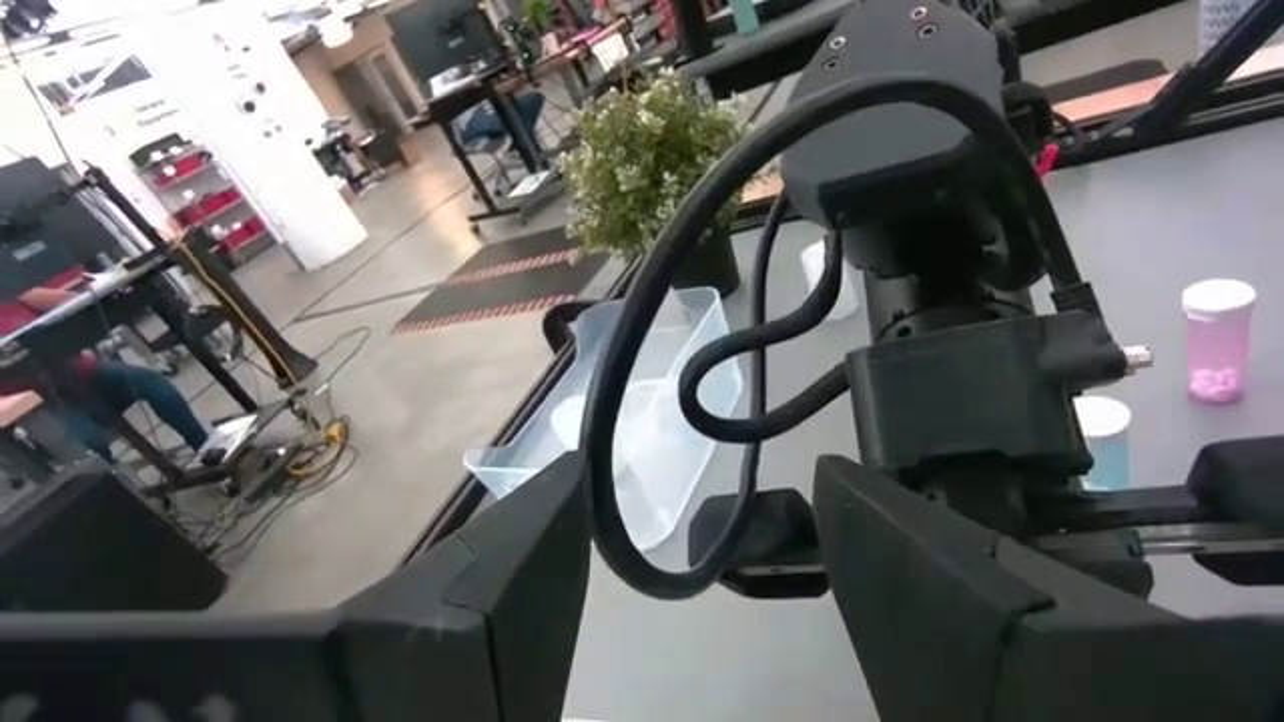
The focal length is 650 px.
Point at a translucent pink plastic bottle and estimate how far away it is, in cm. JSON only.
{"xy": [1218, 299], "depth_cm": 30.5}
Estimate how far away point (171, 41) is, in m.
4.26
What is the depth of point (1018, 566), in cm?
6.7
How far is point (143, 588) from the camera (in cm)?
210.0
